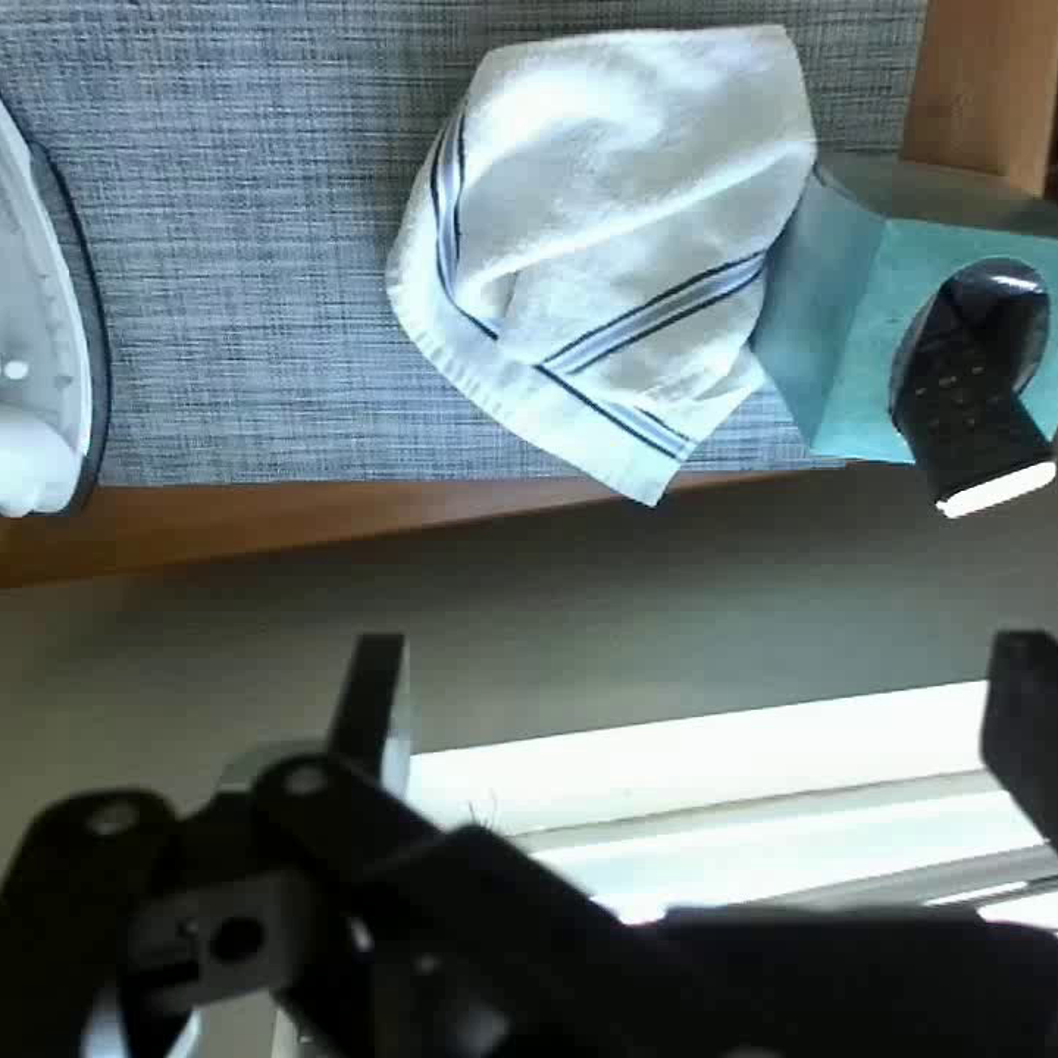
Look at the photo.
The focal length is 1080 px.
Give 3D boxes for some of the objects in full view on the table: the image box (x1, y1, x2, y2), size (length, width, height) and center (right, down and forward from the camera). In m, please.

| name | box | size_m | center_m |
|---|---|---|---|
| white striped towel | [386, 26, 816, 504] | [0.251, 0.191, 0.053] | [0.028, -0.129, 0.559] |

